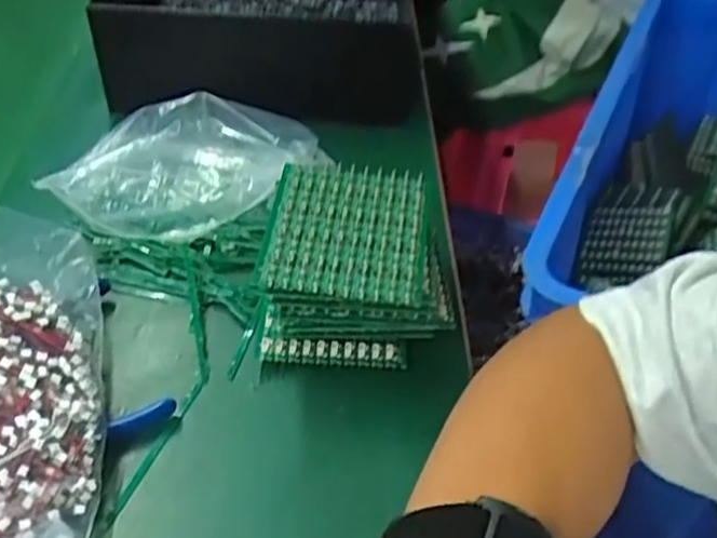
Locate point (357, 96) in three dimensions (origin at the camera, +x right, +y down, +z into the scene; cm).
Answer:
(-0.1, -17.4, 73.0)

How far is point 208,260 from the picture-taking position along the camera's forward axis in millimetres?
447

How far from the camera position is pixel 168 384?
384 mm

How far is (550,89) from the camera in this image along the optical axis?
1257mm

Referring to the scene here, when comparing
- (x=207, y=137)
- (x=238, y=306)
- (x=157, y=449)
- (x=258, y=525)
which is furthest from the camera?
(x=207, y=137)

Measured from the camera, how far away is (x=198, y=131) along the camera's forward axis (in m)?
0.48

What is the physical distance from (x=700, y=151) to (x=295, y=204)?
27.70 inches

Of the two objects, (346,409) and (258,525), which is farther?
(346,409)

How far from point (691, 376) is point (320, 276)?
0.563ft

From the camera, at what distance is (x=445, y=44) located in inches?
42.93

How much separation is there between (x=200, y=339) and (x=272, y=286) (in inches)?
2.88

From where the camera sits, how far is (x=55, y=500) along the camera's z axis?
1.040ft

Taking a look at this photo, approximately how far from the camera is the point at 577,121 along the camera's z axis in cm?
143.2

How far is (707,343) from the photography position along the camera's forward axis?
0.991 ft

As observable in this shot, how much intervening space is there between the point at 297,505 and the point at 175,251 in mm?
180

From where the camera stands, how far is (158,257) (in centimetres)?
44.3

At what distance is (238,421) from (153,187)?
0.635ft

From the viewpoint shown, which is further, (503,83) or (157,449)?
(503,83)

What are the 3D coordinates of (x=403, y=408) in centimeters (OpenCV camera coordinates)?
(2.4, 7.5, 38.5)

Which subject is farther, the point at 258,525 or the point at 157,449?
the point at 157,449

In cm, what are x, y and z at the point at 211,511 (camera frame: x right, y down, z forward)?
(-6.7, 11.0, 32.8)

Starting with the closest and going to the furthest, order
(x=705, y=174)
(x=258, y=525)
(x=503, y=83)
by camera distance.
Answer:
(x=258, y=525) → (x=705, y=174) → (x=503, y=83)

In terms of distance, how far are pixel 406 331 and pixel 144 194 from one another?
8.47 inches
